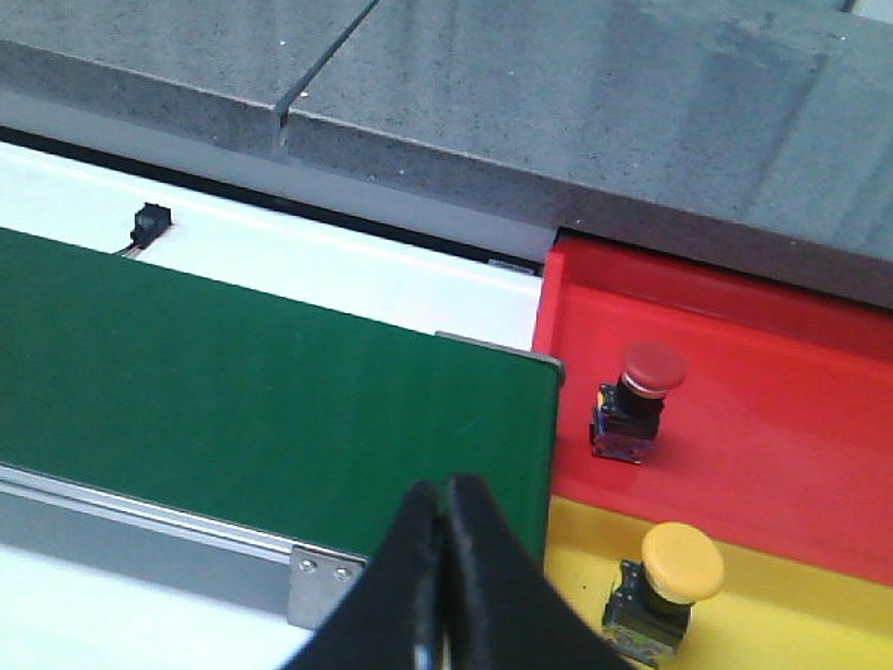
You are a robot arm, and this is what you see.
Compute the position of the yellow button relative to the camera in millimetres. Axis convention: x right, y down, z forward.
(110, 101, 337)
